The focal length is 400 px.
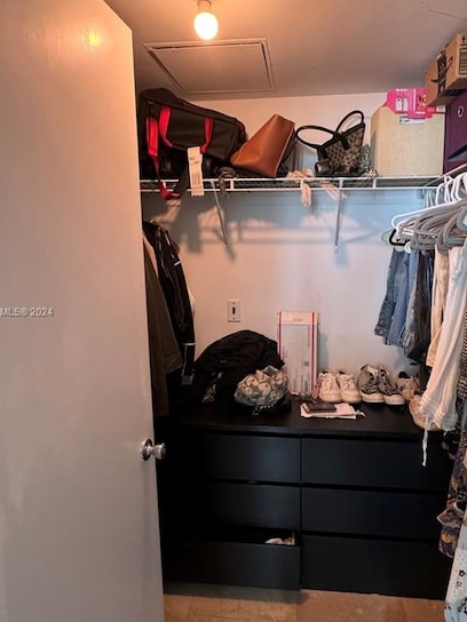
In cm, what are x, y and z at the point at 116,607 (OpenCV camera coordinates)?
(-31, 79, 109)

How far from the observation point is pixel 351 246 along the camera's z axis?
209 cm

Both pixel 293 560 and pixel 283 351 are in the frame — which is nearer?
pixel 293 560

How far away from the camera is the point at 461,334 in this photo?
43.6 inches

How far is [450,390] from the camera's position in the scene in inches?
44.9

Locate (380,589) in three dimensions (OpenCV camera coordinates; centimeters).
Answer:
(66, 124, 171)

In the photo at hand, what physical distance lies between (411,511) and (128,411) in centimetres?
129

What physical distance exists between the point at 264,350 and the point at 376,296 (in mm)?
670

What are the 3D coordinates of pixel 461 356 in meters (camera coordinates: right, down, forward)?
(0.67, 0.13, 1.10)

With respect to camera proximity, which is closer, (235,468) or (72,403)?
(72,403)

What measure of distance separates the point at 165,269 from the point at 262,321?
0.60 metres

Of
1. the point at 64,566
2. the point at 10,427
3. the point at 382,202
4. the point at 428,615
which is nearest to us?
the point at 10,427

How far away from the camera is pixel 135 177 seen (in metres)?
1.17

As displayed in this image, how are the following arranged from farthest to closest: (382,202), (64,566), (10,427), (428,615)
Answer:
(382,202)
(428,615)
(64,566)
(10,427)

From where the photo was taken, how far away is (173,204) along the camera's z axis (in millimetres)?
2241

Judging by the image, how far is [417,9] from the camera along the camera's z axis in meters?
1.27

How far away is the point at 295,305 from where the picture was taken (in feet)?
7.13

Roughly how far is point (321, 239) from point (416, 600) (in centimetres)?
174

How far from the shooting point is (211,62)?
1.71m

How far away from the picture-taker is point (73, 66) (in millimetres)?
877

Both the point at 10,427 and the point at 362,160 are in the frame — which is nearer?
the point at 10,427

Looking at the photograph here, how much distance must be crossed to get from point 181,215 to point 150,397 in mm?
1257

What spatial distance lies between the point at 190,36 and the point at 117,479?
155 cm
